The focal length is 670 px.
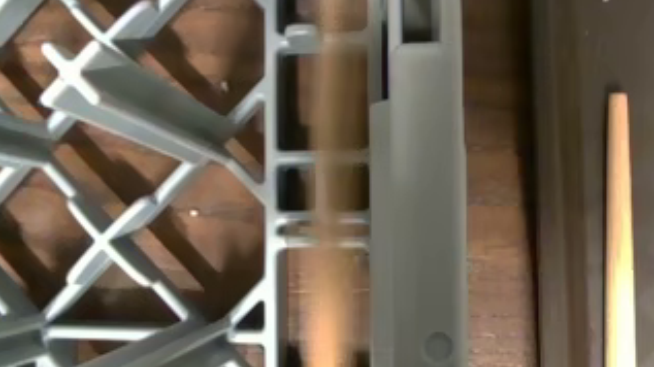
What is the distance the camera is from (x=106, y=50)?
10.7cm

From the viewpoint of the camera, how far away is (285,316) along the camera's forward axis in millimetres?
177

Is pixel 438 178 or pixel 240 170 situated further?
pixel 240 170

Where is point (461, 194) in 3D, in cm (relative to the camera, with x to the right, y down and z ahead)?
(1.7, 0.2, 8.9)

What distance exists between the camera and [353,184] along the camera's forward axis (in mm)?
174

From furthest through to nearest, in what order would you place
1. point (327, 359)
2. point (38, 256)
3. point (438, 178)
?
point (38, 256) > point (327, 359) > point (438, 178)

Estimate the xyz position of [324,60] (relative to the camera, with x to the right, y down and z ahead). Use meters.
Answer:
(-0.001, -0.032, 0.180)

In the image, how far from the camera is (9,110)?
0.195 metres

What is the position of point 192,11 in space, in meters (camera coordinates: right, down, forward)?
(-0.039, -0.049, 0.193)

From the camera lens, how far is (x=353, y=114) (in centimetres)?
17.6

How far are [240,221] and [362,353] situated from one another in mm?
50

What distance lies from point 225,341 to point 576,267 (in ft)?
0.308

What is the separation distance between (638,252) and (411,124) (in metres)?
0.115

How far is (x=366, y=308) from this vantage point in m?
0.175

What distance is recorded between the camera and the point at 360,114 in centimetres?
17.6

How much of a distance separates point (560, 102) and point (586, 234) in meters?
0.036

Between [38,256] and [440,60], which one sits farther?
[38,256]

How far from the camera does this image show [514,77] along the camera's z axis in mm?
185

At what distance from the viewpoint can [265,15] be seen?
0.624ft

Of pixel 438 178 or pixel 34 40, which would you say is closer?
pixel 438 178

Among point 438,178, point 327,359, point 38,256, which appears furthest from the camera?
point 38,256

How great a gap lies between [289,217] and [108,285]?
0.189 ft

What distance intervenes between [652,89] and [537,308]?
2.55 inches
